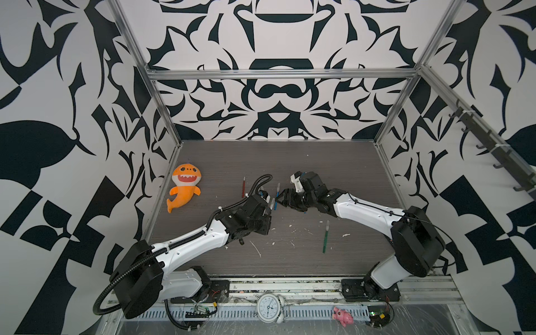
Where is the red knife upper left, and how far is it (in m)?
(243, 188), 1.024 m
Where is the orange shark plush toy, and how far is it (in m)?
(186, 177), 0.971 m
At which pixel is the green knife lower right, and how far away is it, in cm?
(326, 232), 88.8 cm
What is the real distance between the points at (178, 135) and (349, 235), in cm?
104.5
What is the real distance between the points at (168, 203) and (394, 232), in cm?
86.2
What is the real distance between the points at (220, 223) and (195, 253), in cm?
10.0
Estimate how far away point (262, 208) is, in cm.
64.3
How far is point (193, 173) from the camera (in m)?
0.992
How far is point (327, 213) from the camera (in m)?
0.645
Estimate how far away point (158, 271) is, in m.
0.411
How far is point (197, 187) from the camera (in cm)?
101.2
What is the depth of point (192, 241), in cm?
48.7
